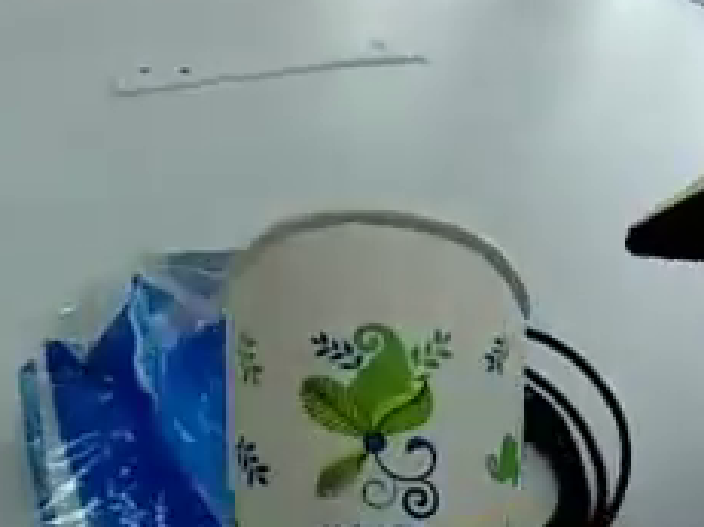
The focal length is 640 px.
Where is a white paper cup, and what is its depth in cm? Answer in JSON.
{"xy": [376, 434], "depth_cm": 9.5}
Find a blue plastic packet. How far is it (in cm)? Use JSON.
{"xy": [123, 449], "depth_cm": 21.0}
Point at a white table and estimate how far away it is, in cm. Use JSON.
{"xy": [297, 22], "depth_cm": 62.6}
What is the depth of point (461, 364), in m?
0.100
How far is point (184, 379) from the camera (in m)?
0.224
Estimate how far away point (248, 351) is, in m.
0.103
